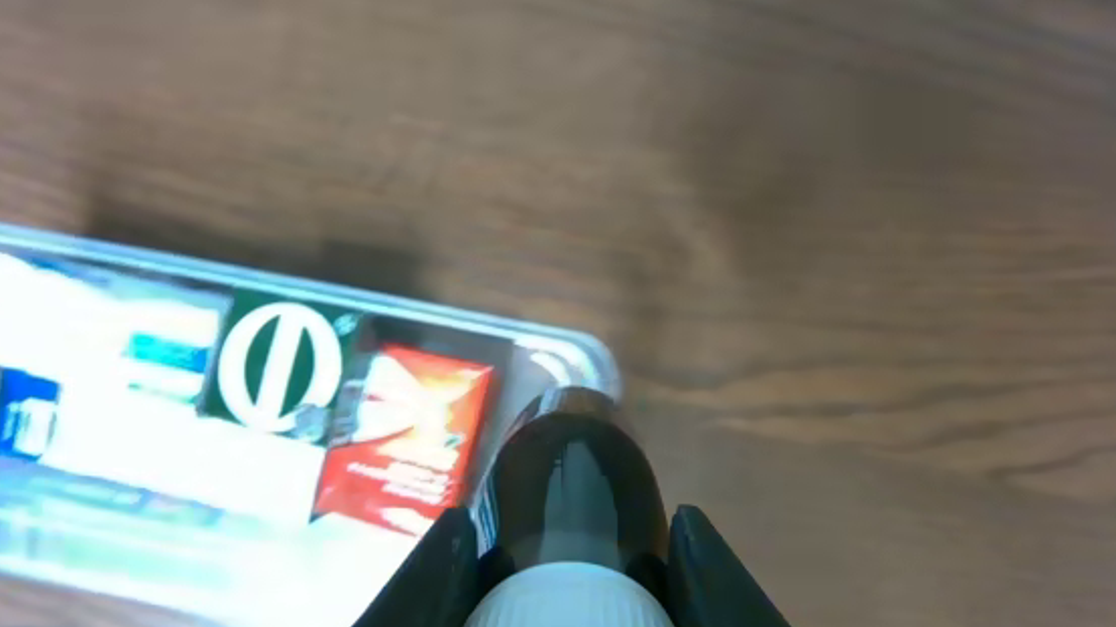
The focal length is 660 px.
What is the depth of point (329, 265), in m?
0.352
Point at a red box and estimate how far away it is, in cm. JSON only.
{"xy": [394, 470], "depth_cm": 30.9}
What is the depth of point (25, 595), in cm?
35.7
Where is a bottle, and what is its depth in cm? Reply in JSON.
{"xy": [570, 625], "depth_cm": 6.7}
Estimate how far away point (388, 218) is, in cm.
35.1
